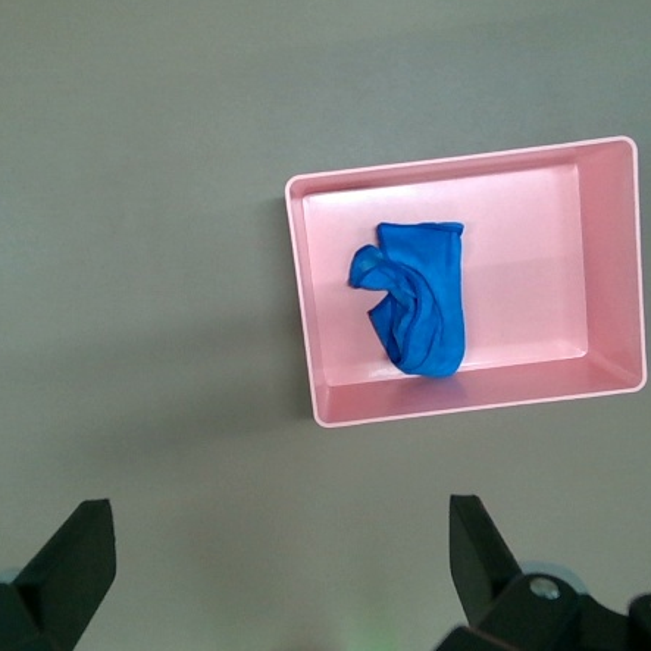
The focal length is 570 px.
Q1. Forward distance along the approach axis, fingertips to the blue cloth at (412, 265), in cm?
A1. 43.0 cm

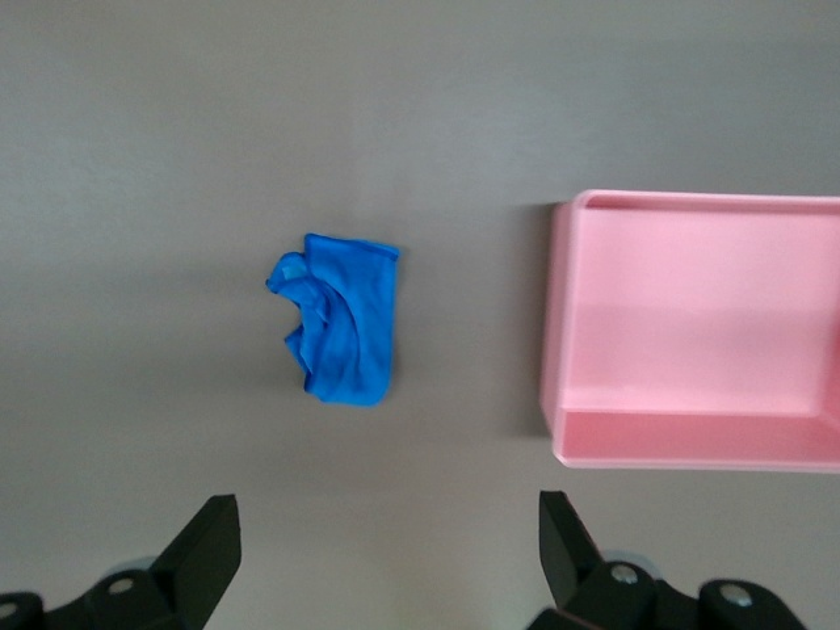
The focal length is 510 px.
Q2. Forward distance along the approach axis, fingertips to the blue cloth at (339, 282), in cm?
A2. 33.6 cm

